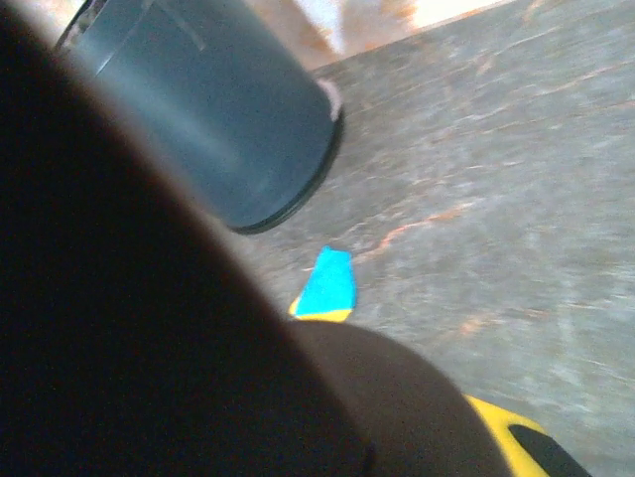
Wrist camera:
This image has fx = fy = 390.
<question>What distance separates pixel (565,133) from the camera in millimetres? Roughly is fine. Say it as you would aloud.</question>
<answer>three hundred six millimetres</answer>
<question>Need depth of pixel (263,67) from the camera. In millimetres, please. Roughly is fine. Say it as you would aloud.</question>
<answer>three hundred ninety millimetres</answer>
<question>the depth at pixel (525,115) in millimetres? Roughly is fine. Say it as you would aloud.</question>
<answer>three hundred thirty-four millimetres</answer>
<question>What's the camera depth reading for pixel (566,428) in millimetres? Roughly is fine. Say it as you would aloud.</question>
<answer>two hundred twenty-nine millimetres</answer>
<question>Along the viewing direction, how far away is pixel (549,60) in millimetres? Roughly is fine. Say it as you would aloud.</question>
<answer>three hundred forty-three millimetres</answer>
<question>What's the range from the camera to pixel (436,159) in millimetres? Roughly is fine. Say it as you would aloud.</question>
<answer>three hundred seventy-three millimetres</answer>
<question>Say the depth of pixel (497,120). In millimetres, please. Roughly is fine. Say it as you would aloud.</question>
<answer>three hundred forty-nine millimetres</answer>
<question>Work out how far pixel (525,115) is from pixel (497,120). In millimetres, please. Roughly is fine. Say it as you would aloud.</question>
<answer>twenty-three millimetres</answer>
